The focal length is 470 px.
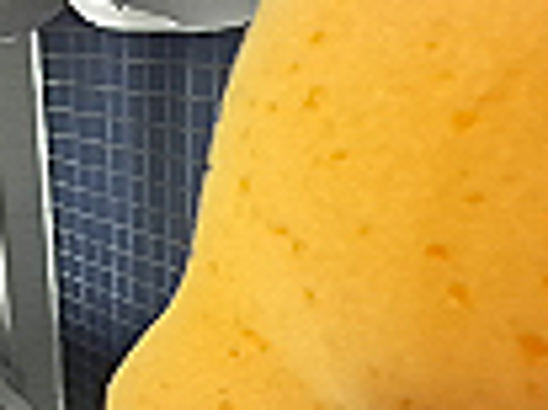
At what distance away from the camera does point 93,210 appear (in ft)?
3.16

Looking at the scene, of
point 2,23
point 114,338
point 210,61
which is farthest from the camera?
point 114,338

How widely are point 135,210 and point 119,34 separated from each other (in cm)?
30.4

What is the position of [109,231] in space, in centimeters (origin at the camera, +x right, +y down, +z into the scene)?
(-31.8, 5.3, 94.8)

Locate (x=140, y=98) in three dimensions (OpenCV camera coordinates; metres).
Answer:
(-0.222, -0.180, 0.823)

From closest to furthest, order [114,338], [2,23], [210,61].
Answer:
[2,23] < [210,61] < [114,338]

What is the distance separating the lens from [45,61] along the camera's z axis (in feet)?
3.17

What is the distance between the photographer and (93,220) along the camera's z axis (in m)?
0.97

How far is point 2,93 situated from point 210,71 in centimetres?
48.2

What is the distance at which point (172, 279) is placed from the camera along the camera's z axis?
86.7 centimetres

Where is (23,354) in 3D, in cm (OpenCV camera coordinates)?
(-55.4, 33.4, 109.7)

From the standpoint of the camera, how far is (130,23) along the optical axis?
30.41 inches

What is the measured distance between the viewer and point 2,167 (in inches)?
38.85

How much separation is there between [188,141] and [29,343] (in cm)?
66.5

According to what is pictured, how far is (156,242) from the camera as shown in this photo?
2.853 feet

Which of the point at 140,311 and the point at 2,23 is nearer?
the point at 2,23

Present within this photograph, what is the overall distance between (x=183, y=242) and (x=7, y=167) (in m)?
0.43

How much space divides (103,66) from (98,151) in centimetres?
15.7

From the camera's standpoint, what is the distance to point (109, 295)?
3.248ft

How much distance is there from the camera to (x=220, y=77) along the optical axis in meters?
0.72

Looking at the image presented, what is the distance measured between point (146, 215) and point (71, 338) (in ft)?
1.44

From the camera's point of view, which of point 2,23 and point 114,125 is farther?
point 114,125

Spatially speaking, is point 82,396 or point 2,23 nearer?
point 2,23
